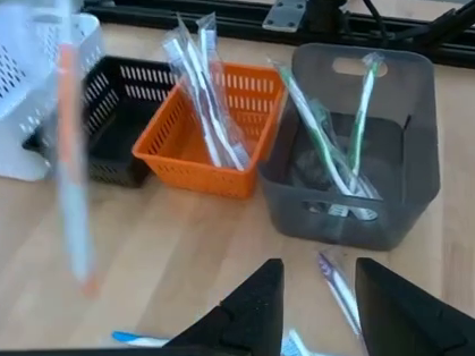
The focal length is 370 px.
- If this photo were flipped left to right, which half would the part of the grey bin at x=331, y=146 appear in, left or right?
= left
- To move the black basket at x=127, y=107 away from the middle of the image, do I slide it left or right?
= left
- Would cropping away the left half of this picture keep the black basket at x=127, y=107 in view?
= no
